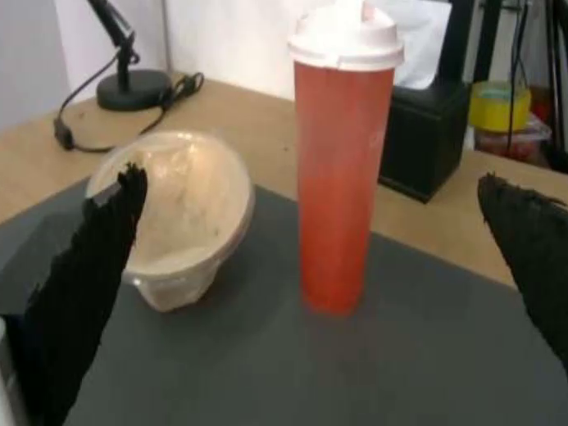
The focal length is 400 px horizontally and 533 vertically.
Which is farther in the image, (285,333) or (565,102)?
(565,102)

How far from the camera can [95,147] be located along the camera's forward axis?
0.608 meters

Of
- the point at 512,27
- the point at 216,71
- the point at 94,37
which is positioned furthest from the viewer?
the point at 512,27

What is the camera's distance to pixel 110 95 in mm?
730

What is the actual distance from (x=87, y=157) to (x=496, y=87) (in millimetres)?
819

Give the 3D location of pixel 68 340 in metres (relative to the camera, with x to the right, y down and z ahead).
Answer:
(-0.044, 0.019, 0.081)

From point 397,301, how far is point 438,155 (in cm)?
19.9

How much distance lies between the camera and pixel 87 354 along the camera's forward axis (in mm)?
89

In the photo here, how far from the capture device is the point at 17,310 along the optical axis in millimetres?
69

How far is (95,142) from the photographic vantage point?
0.624 metres

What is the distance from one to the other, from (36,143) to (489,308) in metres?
0.639

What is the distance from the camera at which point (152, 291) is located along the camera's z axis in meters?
0.312

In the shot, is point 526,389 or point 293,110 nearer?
point 526,389

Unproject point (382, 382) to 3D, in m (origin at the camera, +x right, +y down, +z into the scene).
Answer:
(0.072, 0.094, 0.301)

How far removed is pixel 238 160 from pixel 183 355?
0.163 meters

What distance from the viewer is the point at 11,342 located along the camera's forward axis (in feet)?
0.229

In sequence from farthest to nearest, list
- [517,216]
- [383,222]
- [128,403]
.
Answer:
[383,222] → [128,403] → [517,216]

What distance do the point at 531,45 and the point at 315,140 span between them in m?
2.620

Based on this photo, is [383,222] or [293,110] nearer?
[383,222]

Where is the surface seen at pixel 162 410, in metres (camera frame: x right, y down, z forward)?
(-0.085, 0.103, 0.281)

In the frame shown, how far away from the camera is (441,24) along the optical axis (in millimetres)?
508

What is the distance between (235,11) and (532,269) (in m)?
0.794

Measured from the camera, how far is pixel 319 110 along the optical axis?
0.283m
